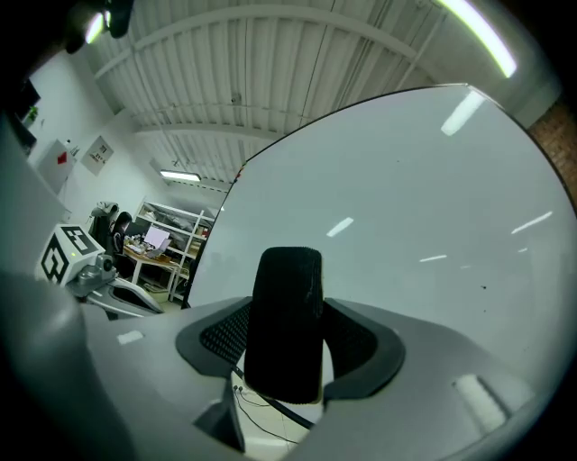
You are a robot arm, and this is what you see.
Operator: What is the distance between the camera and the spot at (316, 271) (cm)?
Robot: 9.9 centimeters
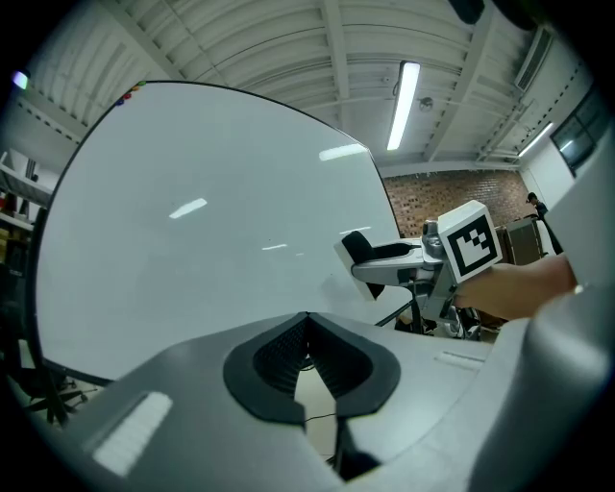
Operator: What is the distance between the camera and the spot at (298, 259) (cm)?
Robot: 32.4 centimeters
